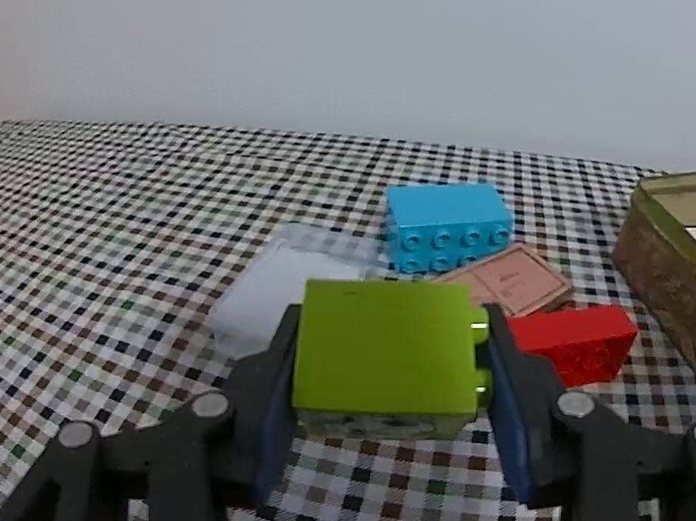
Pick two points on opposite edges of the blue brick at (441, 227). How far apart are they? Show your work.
True span ≈ 6.5 cm
Opposite edges: (386, 230), (512, 225)
Apparent span = √((512 − 386)² + (230 − 225)²) = 126 px
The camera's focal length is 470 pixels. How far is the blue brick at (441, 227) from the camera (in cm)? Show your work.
Depth = focal length × true span / apparent span = 470 × 6.5 / 126 = 24.2 cm
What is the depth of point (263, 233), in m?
0.268
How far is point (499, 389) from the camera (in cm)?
8.9
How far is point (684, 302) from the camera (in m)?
0.193
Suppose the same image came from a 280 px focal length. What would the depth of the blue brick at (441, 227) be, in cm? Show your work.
Depth = focal length × true span / apparent span = 280 × 6.5 / 126 = 14.4 cm
